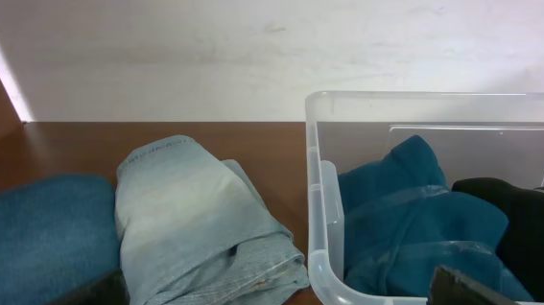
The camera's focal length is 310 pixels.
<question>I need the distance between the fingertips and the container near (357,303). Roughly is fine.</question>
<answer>It's 66 millimeters.</answer>
